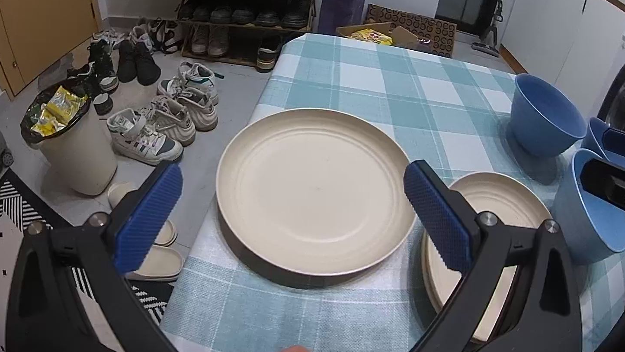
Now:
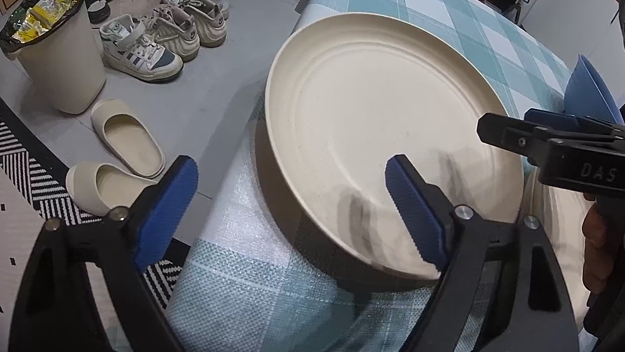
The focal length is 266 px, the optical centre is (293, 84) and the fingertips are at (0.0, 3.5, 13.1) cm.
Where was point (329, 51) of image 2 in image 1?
[266, 140]
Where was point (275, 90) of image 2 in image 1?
[223, 176]
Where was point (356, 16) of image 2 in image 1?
[284, 113]
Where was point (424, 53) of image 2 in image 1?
[344, 129]
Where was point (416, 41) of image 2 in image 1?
[336, 121]
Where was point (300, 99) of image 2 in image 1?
[242, 177]
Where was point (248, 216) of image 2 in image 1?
[214, 243]
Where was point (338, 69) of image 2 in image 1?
[271, 153]
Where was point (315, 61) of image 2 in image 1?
[254, 150]
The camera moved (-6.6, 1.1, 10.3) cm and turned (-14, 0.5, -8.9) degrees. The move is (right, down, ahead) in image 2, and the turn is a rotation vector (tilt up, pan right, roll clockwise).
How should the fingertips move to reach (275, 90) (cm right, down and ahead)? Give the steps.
In image 1: (223, 176)
Lens distortion: too large to triangulate
Depth by eye ≈ 14.4 cm
Right of the camera = (x - centre x) * depth / focal length = (275 - 293) * 14.4 / 266 = -1.0 cm
Down from the camera = (y - centre y) * depth / focal length = (90 - 84) * 14.4 / 266 = 0.3 cm
From the fingertips = (right, down, depth) - fingertips = (-1.0, 0.3, 14.4) - (0.0, 3.5, 13.1) = (-1.0, -3.2, 1.3) cm
Between the fingers? no
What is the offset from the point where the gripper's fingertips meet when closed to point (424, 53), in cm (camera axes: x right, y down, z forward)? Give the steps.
In image 1: (344, 129)
Lens distortion: too large to triangulate
Depth by eye ≈ 21.6 cm
Right of the camera ≈ 11.7 cm
Down from the camera ≈ -2.7 cm
From the fingertips = (right, down, depth) - fingertips = (11.7, -2.7, 21.6) - (0.0, 3.5, 13.1) = (11.7, -6.2, 8.5) cm
Between the fingers? no
